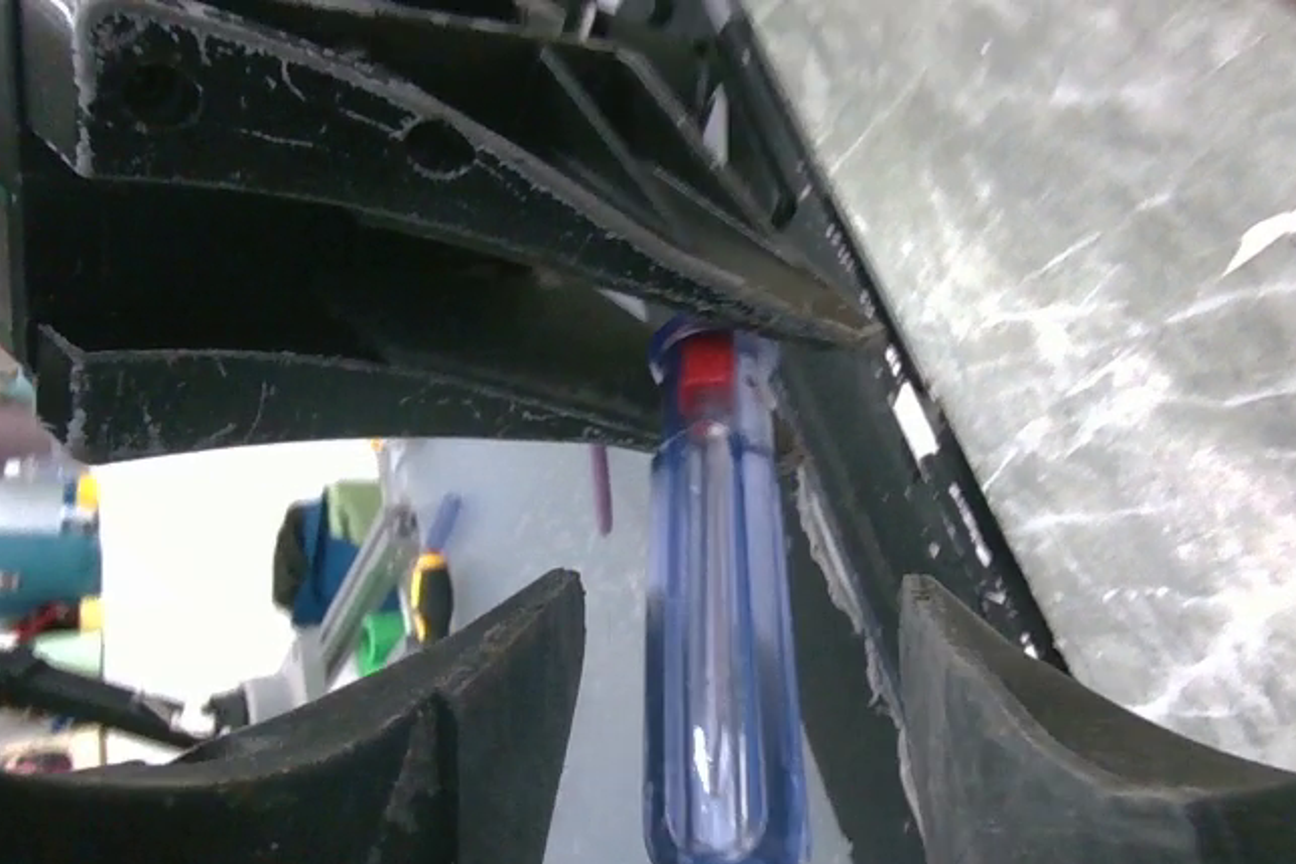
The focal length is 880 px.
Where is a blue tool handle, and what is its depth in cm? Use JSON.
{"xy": [724, 746], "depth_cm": 10.7}
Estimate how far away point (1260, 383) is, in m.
0.236
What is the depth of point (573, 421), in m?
0.159
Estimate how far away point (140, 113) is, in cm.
10.2
